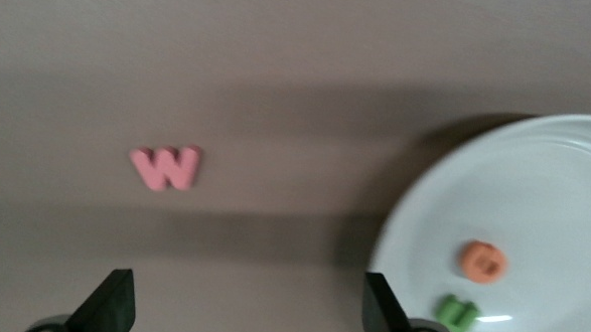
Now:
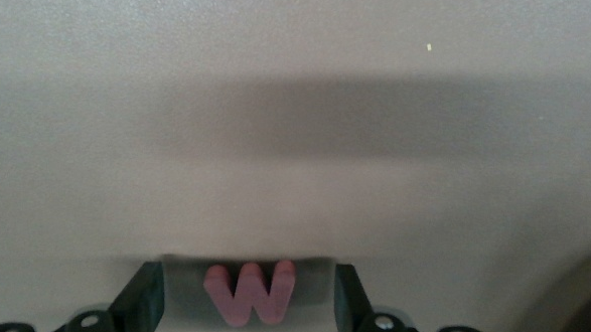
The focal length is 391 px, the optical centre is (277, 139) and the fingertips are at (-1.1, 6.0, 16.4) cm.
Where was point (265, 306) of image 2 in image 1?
[175, 173]
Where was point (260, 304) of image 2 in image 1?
[173, 173]
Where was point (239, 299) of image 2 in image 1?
[156, 168]
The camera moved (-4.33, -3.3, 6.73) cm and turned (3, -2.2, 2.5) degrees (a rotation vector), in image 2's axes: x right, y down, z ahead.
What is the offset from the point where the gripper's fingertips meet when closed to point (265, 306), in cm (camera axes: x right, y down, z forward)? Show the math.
Match in image 1: (175, 173)
Lens distortion: small
Corrected for the turn = (175, 173) rotated by (-3, 2.2, -2.5) degrees = (192, 197)
Shift in y = 197 - 306 = -109 px
Pixels from centre = 197 - 139 = 58 px
Depth = (focal length * move down - pixels from centre * move ahead) / shift = (391 * (-3.3) - 58 * 6.73) / (-109) = (-1290.3 - 390.34) / (-109) = -1680.64 / (-109) = 15.4 cm
Right of the camera = (x - centre x) * depth / focal length = (265 - 277) * 15.4 / 391 = -0.5 cm
Down from the camera = (y - centre y) * depth / focal length = (306 - 139) * 15.4 / 391 = 6.6 cm
Offset = (right, down, depth) - fingertips = (-0.5, 6.6, 15.4) - (-1.1, 6.0, 16.4) = (0.6, 0.6, -1.0) cm
Would the fingertips close on that exact spot? yes
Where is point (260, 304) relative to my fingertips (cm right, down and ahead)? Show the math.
Match in image 1: (173, 173)
Lens distortion: small
Corrected for the turn = (173, 173) rotated by (-3, 2.2, -2.5) degrees = (190, 197)
Shift in y = 197 - 304 = -107 px
Pixels from centre = 197 - 139 = 58 px
Depth = (focal length * move down - pixels from centre * move ahead) / shift = (391 * (-3.3) - 58 * 6.73) / (-107) = (-1290.3 - 390.34) / (-107) = -1680.64 / (-107) = 15.7 cm
Right of the camera = (x - centre x) * depth / focal length = (260 - 277) * 15.7 / 391 = -0.7 cm
Down from the camera = (y - centre y) * depth / focal length = (304 - 139) * 15.7 / 391 = 6.6 cm
Offset = (right, down, depth) - fingertips = (-0.7, 6.6, 15.7) - (-1.1, 6.0, 16.4) = (0.4, 0.6, -0.7) cm
Would the fingertips close on that exact spot? yes
